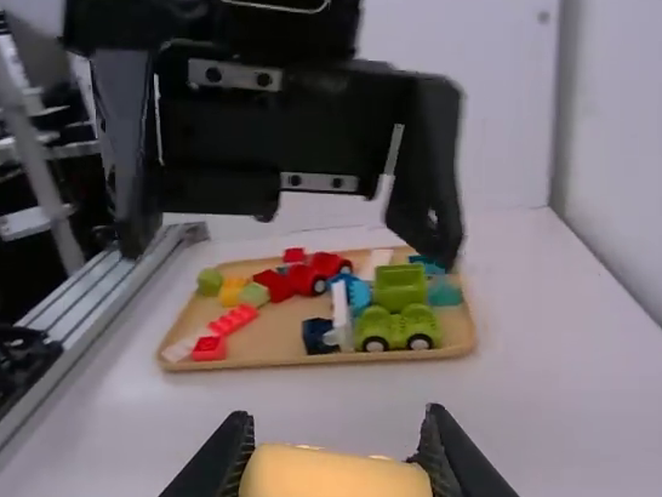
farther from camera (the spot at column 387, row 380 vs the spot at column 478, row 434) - the spot at column 387, row 380
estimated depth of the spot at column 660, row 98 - 53.3 cm
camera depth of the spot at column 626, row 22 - 59.3 cm
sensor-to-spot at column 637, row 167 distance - 58.9 cm
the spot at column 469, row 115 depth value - 79.6 cm
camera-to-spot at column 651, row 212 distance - 56.1 cm
